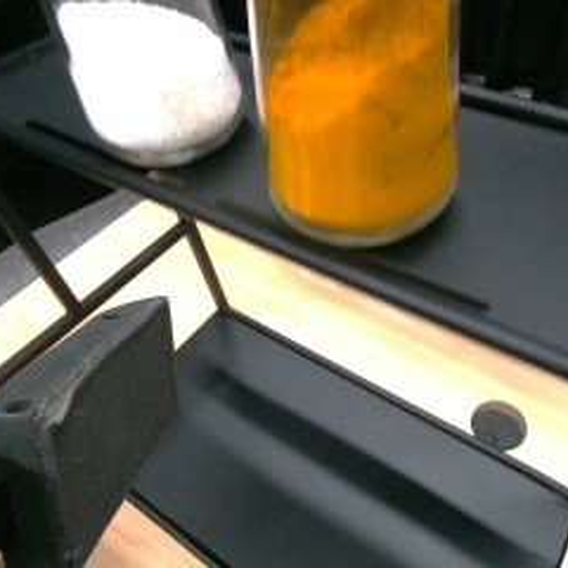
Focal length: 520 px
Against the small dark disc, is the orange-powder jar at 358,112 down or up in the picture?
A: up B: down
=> A
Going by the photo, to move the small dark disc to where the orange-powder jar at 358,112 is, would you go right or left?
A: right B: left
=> B
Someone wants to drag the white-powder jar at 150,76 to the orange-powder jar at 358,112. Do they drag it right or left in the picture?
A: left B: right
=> B
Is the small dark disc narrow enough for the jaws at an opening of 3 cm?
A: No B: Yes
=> A
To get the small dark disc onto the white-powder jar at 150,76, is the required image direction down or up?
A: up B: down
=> A
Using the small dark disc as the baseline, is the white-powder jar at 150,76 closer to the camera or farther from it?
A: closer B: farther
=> A
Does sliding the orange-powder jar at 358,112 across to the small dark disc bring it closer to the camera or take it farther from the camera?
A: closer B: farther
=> B
